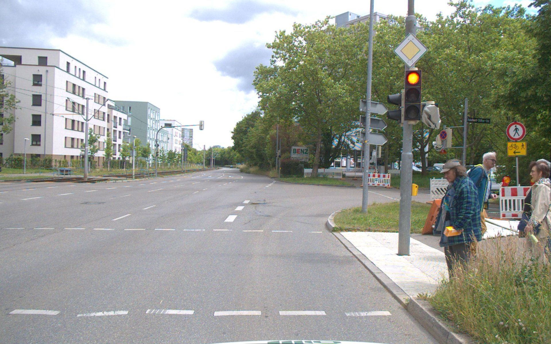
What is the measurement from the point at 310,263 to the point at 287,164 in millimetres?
46027

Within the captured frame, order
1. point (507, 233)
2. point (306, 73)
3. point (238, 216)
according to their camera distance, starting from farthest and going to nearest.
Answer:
point (306, 73)
point (238, 216)
point (507, 233)

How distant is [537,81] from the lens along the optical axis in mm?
15930

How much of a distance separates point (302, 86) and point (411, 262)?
1695 inches

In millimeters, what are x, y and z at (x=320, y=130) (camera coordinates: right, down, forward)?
(4063, -3803, 46948)

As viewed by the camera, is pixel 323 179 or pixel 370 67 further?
pixel 323 179

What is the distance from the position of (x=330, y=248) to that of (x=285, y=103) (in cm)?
3677

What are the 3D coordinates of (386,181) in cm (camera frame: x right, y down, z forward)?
(944, 105, 4114)

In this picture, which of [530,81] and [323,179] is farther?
[323,179]

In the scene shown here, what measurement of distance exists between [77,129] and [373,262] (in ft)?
266

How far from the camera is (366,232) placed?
10.8 metres

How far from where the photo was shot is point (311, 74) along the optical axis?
147 ft

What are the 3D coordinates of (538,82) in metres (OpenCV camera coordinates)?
(8.77, -2.79, 15.71)

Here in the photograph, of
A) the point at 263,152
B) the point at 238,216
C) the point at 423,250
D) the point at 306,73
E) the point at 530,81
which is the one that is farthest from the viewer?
the point at 263,152

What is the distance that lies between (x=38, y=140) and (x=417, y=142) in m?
55.4

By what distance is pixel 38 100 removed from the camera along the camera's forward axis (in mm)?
70178

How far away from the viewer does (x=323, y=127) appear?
148 feet

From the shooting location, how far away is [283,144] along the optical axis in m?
60.5

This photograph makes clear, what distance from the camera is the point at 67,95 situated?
7458 centimetres

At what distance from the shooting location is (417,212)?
14872 mm

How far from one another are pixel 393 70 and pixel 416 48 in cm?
3021

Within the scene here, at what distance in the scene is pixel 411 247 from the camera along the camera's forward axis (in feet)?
29.1

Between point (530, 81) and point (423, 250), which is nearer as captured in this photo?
point (423, 250)
